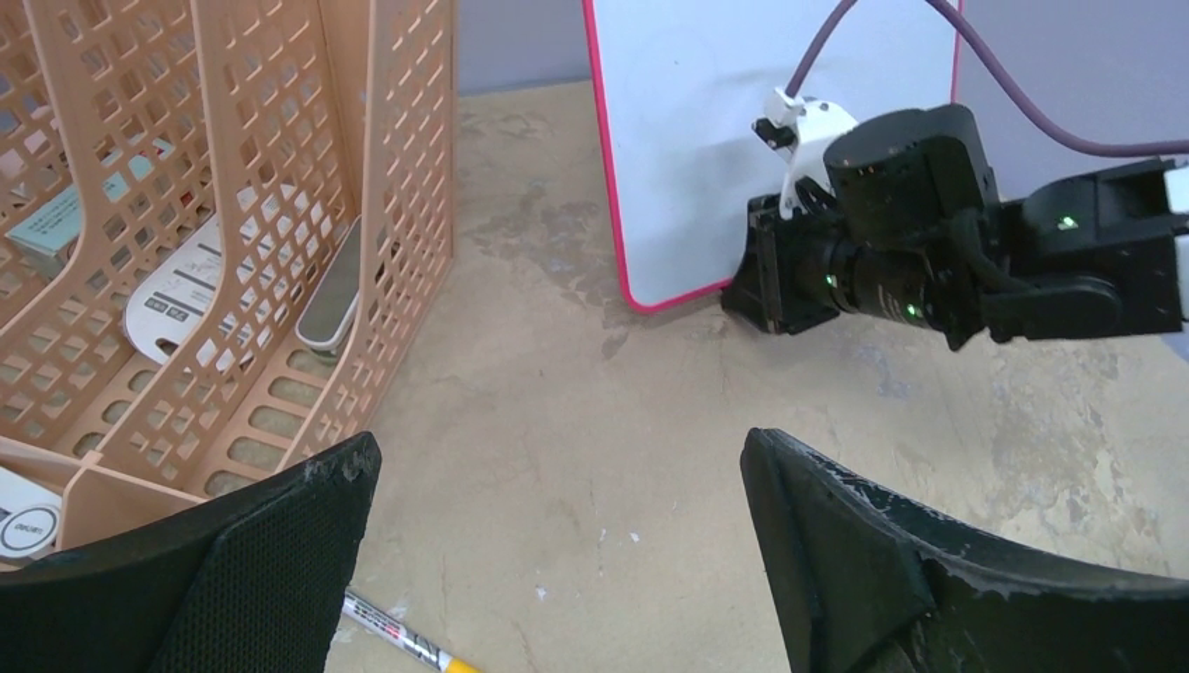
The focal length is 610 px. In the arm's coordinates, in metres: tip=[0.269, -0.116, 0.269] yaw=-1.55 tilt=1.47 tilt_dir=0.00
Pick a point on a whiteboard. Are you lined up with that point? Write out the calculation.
Whiteboard: at (691, 56)
Spot straight below the gripper: (506, 642)
Offset right in the picture ≈ 0.083 m
Offset up in the picture ≈ 0.339 m
Picture right, in the arm's axes = (cos(yaw), sin(yaw)) = (cos(-1.55), sin(-1.55)) = (0.021, -1.000)
Picture up, in the arm's axes = (-sin(yaw), cos(yaw)) = (1.000, 0.021)
Move = offset right * picture right + offset up * picture up = 0.083 * (0.021, -1.000) + 0.339 * (1.000, 0.021) = (0.341, -0.076) m
Target = tip + move = (0.269, -0.116) + (0.341, -0.076) = (0.610, -0.192) m
Length of the move = sqrt(0.341^2 + (-0.076)^2) = 0.349 m
Lined up (within 0.02 m)? 0.349 >= 0.02, so no
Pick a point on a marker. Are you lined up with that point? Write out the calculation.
Marker: at (377, 617)
Spot straight below the gripper: (506, 642)
Offset right in the picture ≈ -0.074 m
Offset up in the picture ≈ 0.009 m
Picture right, in the arm's axes = (cos(yaw), sin(yaw)) = (cos(-1.55), sin(-1.55)) = (0.021, -1.000)
Picture up, in the arm's axes = (-sin(yaw), cos(yaw)) = (1.000, 0.021)
Move = offset right * picture right + offset up * picture up = -0.074 * (0.021, -1.000) + 0.009 * (1.000, 0.021) = (0.007, 0.074) m
Target = tip + move = (0.269, -0.116) + (0.007, 0.074) = (0.276, -0.042) m
Length of the move = sqrt(0.007^2 + 0.074^2) = 0.074 m
Lined up (within 0.02 m)? 0.074 >= 0.02, so no
